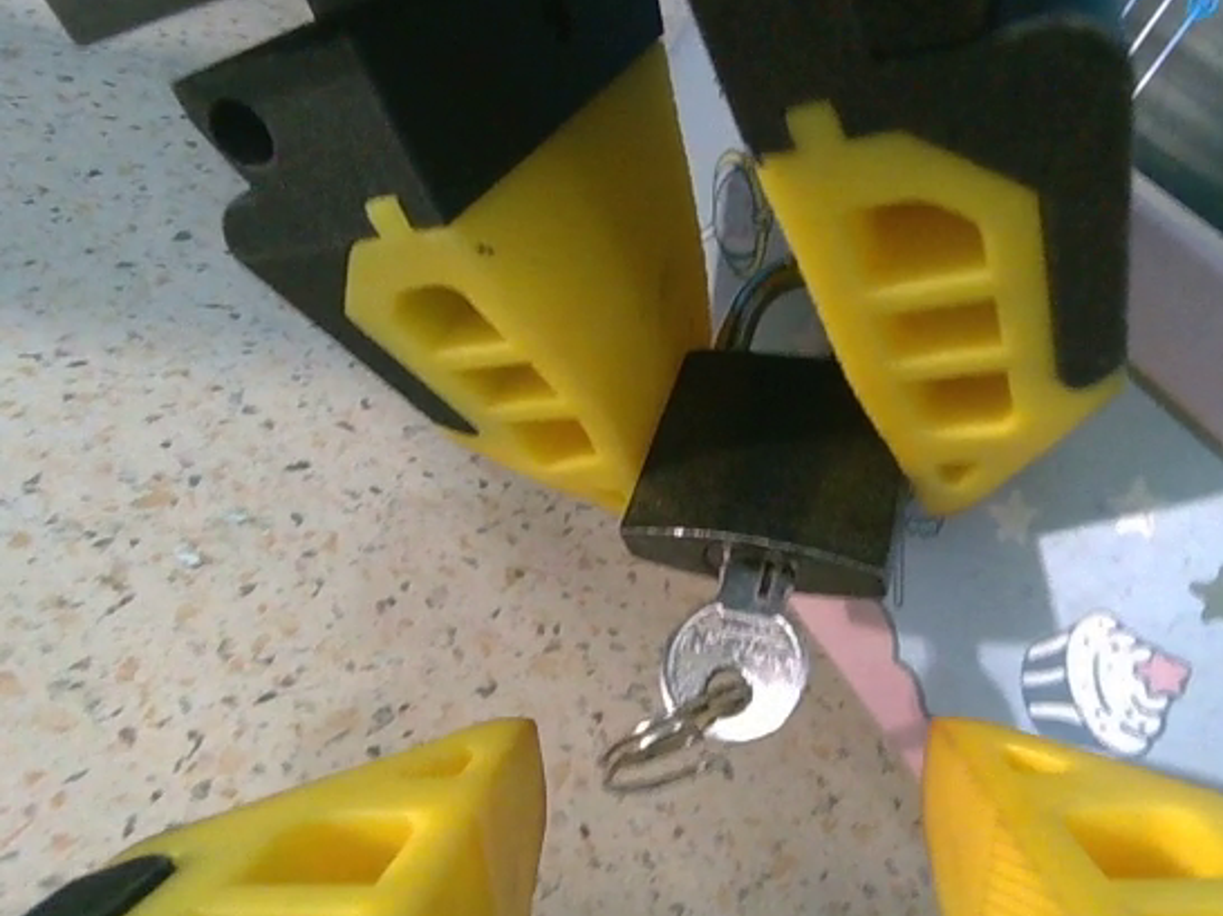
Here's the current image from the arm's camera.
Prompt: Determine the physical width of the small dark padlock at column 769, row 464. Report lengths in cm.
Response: About 3 cm.

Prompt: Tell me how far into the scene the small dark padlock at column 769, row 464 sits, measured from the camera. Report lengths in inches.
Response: About 4 in.

